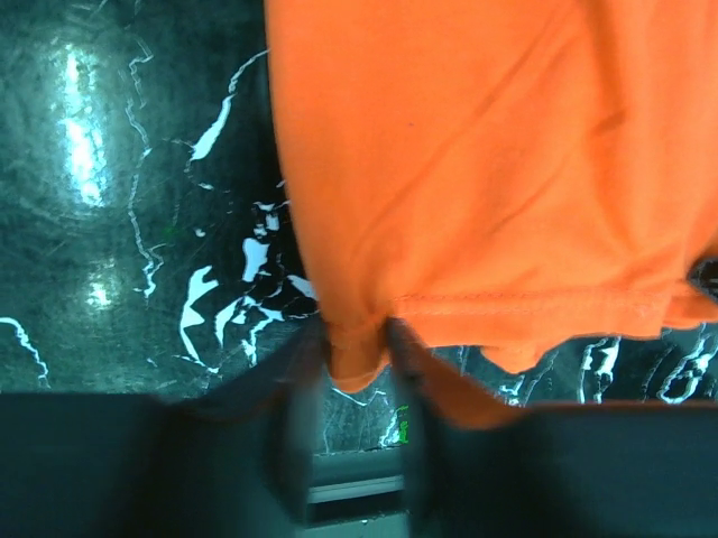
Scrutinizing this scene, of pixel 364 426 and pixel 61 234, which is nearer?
pixel 61 234

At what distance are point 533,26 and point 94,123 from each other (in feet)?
0.398

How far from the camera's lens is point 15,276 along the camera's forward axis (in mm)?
119

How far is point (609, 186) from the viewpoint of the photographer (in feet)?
0.477

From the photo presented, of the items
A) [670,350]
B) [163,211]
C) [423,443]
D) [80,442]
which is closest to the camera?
[80,442]

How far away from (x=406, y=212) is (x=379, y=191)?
0.035 ft

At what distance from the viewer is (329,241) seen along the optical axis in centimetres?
12.9

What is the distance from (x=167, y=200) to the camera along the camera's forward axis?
0.399ft

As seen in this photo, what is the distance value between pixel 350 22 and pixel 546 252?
0.312ft

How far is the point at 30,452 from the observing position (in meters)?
0.031

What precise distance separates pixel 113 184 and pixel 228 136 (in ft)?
0.109

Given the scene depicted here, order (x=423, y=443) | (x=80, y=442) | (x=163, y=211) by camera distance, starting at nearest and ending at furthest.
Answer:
(x=80, y=442) → (x=423, y=443) → (x=163, y=211)

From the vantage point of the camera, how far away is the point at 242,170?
0.124 meters

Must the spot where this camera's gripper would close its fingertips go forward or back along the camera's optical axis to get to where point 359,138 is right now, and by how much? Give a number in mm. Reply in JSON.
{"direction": "back", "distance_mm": 26}

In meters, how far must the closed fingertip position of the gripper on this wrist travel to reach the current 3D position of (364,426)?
0.053

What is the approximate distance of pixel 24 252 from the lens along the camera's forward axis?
4.62 inches

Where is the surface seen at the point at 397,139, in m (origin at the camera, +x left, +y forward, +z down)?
(-0.011, 0.126, -0.039)

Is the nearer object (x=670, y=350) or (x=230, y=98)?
(x=230, y=98)

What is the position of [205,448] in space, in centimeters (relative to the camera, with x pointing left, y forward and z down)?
(1.6, 4.6, 1.9)

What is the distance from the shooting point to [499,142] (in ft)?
0.437

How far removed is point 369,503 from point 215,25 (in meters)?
0.196

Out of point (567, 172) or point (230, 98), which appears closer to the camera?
point (230, 98)

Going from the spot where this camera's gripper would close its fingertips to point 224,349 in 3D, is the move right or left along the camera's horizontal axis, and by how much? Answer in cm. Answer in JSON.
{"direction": "left", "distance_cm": 4.4}

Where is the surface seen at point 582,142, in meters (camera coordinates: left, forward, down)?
(-0.072, 0.140, -0.042)

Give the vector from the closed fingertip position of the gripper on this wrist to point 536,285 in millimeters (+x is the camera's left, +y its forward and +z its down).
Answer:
(-64, 5, -15)

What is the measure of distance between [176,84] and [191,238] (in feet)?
0.137

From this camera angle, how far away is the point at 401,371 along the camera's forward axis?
10.0 centimetres
